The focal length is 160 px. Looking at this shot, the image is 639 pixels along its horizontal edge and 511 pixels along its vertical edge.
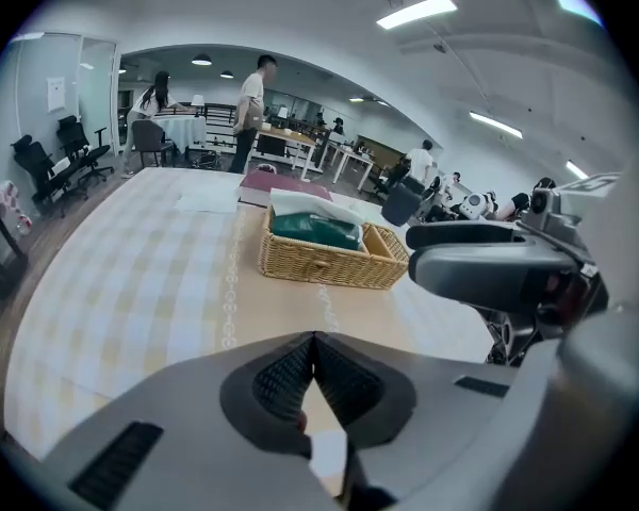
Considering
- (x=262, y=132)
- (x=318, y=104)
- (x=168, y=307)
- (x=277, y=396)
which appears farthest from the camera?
(x=318, y=104)

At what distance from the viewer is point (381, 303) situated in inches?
12.43

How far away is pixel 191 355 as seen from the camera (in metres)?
0.141

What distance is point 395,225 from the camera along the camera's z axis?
0.695 m

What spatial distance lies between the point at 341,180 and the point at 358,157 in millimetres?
735

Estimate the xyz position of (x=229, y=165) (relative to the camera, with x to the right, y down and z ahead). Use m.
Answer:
(-1.412, -1.429, 2.129)

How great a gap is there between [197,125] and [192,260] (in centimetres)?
274.1

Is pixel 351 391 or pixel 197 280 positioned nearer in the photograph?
pixel 351 391

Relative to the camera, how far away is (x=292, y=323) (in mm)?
223

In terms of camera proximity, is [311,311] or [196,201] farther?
[196,201]

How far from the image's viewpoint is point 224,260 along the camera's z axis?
0.248 meters

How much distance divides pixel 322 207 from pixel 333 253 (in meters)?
0.075

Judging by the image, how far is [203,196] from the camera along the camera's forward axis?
339 millimetres

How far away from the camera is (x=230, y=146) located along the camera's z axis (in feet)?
7.953

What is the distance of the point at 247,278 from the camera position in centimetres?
24.4

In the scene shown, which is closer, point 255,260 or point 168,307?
point 168,307

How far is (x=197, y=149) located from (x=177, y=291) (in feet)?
10.133

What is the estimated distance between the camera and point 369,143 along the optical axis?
4145 mm

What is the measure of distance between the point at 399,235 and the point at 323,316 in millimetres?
515

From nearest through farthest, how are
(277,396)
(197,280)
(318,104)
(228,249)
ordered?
(277,396) → (197,280) → (228,249) → (318,104)

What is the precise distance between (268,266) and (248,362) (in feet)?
0.634

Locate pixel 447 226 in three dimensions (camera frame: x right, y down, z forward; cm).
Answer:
(12.4, -2.8, 13.2)

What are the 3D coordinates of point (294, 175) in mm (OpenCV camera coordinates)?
(-450, -1476, 2733)
